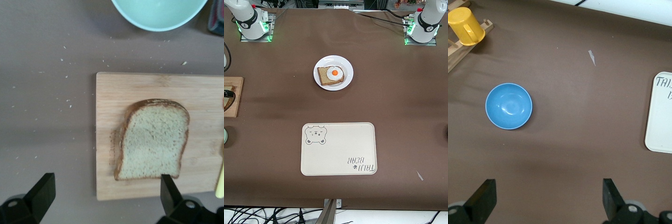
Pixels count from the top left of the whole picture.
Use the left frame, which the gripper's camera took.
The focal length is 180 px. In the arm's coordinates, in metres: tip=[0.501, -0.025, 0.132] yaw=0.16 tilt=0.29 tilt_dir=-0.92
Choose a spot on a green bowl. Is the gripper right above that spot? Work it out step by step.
Green bowl: at (160, 12)
Spot straight below the gripper: (102, 123)
Offset right in the picture ≈ 0.075 m
Offset up in the picture ≈ 0.149 m
Picture right, in the arm's axes = (cos(yaw), sin(yaw)) = (cos(0.16), sin(0.16)) = (0.987, 0.159)
Picture up, in the arm's axes = (-sin(yaw), cos(yaw)) = (-0.159, 0.987)
Move = offset right × picture right + offset up × picture up = 0.075 × (0.987, 0.159) + 0.149 × (-0.159, 0.987) = (0.050, 0.159) m
New position = tip + move = (0.501, -0.025) + (0.050, 0.159) = (0.551, 0.134) m
Length of the move = √(0.050² + 0.159²) = 0.167 m
Lined up (within 0.02 m)? 0.167 ≥ 0.02, so no
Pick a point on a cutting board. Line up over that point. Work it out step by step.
Cutting board: at (204, 93)
Spot straight below the gripper: (102, 123)
Offset right in the picture ≈ 0.160 m
Offset up in the picture ≈ 0.039 m
Picture right, in the arm's axes = (cos(yaw), sin(yaw)) = (cos(0.16), sin(0.16)) = (0.987, 0.159)
Picture up, in the arm's axes = (-sin(yaw), cos(yaw)) = (-0.159, 0.987)
Move = offset right × picture right + offset up × picture up = 0.160 × (0.987, 0.159) + 0.039 × (-0.159, 0.987) = (0.152, 0.064) m
New position = tip + move = (0.501, -0.025) + (0.152, 0.064) = (0.653, 0.039) m
Length of the move = √(0.152² + 0.064²) = 0.165 m
Lined up before moving (within 0.02 m)? 0.165 ≥ 0.02, so no
